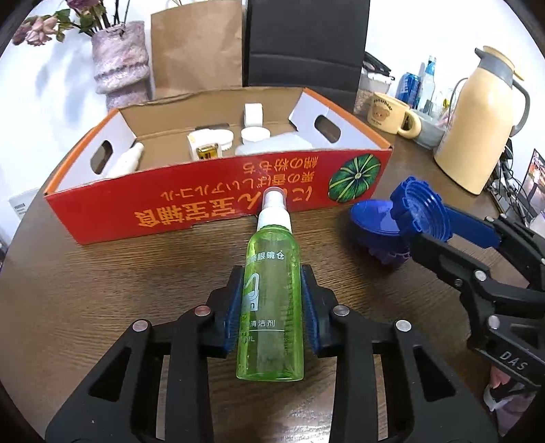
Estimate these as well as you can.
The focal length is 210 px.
Query: How far is the blue dish at (371, 218) from me, looking through this camera (centimetres)? No need to be exact.
Result: 17
Query: Tell me how much more distant the red cardboard box at (218, 211) is than point (352, 316). I need it in centimetres. No need to be exact.
Result: 10
Query: how much further back is the brown paper bag at (197, 46) compared to the wooden table at (101, 290)
I need it in centimetres. No need to be exact.
Result: 17
Query: Who's closer to the camera, the bear mug at (389, 113) or the black bag at (303, 43)?
Result: black bag
Query: Check whether the distance from the camera to the green spray bottle at (272, 300) is below 20 centimeters. Answer yes or no.
Result: Yes
Query: Please compute the straight-line distance between the green spray bottle at (272, 300) and the wooden table at (101, 290). I need it in centimetres. No need to be exact.
Result: 15
